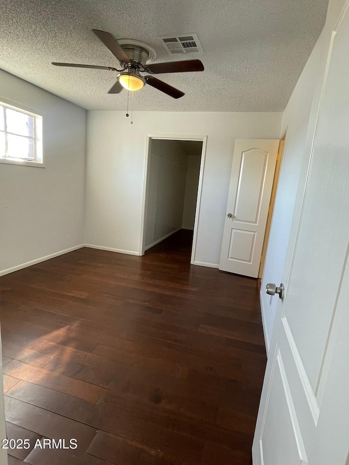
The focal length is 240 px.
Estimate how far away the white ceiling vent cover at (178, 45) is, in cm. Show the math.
Edge pixels: (162, 46), (199, 42)
True size ~ 31.3 cm
Size in pixels = sqrt((199 - 162)**2 + (46 - 42)**2) = 37 px
Distance from the camera = focal length * true size / size in pixels = 240 * 31.3 / 37 = 203.0 cm
